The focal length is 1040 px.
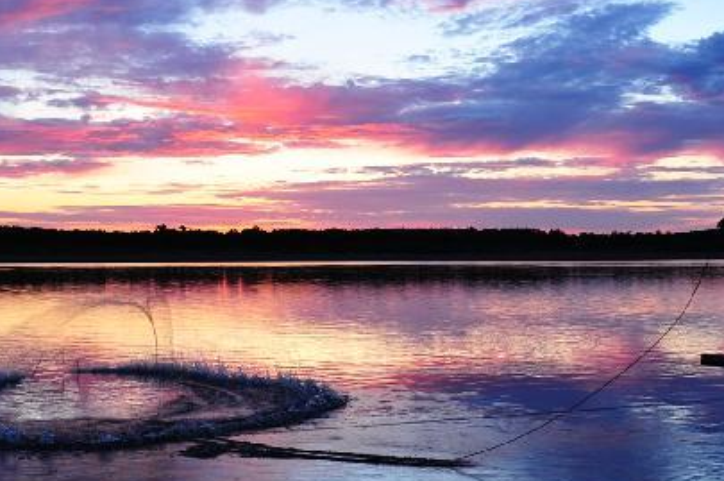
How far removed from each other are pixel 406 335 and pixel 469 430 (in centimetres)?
1396

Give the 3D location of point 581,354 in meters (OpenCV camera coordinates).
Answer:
(5.21, 2.73, 26.37)

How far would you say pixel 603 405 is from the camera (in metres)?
18.7

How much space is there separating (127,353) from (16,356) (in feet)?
8.82

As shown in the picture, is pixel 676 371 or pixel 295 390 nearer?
pixel 295 390

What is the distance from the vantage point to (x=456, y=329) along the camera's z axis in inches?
1259

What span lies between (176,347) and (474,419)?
11458 millimetres

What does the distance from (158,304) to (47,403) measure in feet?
79.8

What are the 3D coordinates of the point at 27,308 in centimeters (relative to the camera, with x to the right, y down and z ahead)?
(-1284, 268, 3889)

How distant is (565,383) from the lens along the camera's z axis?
70.2 ft

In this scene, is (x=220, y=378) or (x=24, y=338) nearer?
(x=220, y=378)

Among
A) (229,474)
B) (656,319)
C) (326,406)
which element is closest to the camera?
(229,474)

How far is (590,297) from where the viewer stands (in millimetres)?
49398

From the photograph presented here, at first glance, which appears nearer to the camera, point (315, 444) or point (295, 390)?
point (315, 444)

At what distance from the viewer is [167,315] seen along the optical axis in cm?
3652

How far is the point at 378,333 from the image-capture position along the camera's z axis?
1196 inches

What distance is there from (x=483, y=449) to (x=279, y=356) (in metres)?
10.7

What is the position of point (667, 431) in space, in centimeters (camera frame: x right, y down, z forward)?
(444, 279, 1640)

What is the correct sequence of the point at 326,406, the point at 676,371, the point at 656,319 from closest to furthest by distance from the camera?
1. the point at 326,406
2. the point at 676,371
3. the point at 656,319

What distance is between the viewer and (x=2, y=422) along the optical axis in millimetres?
15687

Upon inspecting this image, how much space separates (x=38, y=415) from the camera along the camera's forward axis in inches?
647

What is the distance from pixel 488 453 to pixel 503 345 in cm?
1377

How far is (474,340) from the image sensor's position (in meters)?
29.1
